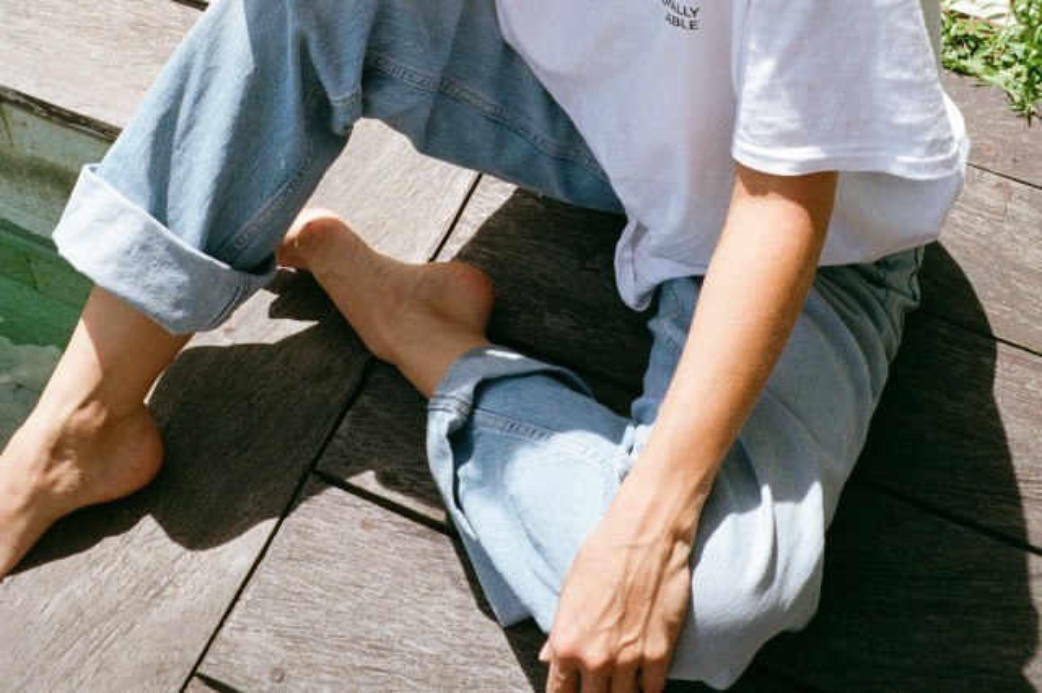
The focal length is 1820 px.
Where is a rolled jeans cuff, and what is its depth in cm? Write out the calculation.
Position in the image: (148, 261)
Endpoints: (65, 212), (233, 309)
Size in the image = sqrt((233 - 65)^2 + (309 - 212)^2) = 194 px
Real size ≈ 19.0 cm
Distance from the camera = focal length * real size / size in the image = 1820 * 19.0 / 194 = 178.2 cm
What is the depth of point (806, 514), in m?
1.731
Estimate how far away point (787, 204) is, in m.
1.593
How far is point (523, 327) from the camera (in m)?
2.083
